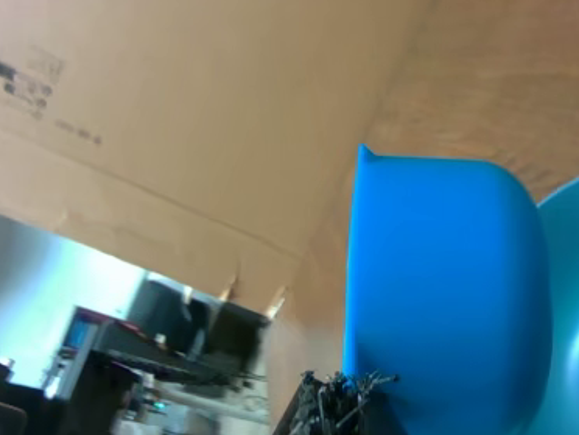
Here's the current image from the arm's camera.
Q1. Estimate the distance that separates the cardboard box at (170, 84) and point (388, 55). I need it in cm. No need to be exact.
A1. roughly 40 centimetres

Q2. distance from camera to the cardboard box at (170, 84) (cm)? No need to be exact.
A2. roughly 94 centimetres

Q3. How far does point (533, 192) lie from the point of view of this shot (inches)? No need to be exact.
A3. roughly 17 inches

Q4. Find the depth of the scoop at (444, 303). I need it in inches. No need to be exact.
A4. roughly 4 inches

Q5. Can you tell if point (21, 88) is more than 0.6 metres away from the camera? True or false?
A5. true

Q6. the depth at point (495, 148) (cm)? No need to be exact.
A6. roughly 51 centimetres

